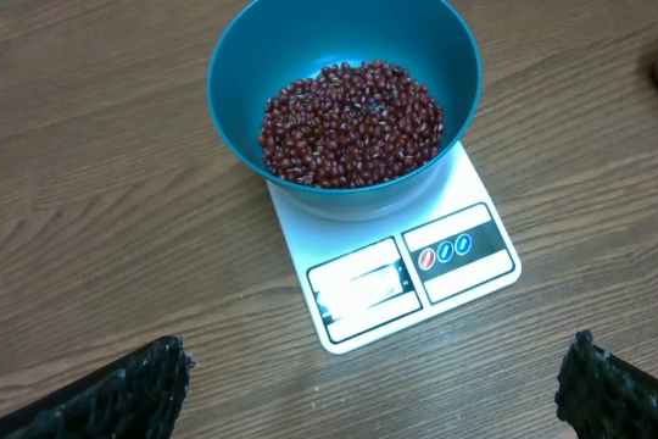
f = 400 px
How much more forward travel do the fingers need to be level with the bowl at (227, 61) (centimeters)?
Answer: 20.2 cm.
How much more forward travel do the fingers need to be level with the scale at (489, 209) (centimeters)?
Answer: 19.9 cm.
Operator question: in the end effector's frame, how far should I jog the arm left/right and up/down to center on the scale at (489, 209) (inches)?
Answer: Right by 3.2 in, down by 2.0 in.
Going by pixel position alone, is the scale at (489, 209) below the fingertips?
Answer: No.
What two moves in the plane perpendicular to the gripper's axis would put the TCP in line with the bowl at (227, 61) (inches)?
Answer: Left by 3.9 in, up by 2.1 in.
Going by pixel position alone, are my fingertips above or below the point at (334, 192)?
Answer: Below.
